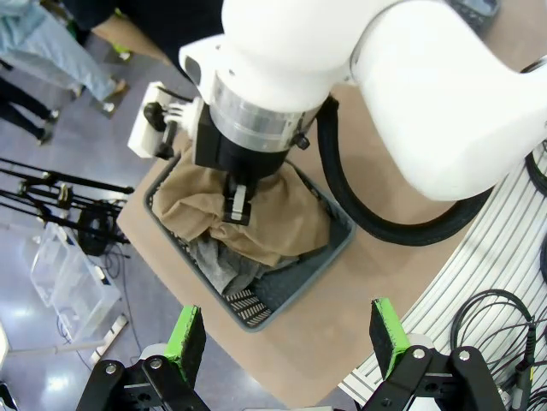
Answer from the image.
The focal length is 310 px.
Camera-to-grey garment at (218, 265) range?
447 mm
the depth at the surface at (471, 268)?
571 mm
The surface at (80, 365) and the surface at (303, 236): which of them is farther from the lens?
the surface at (80, 365)
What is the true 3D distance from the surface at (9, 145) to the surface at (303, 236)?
3622 mm
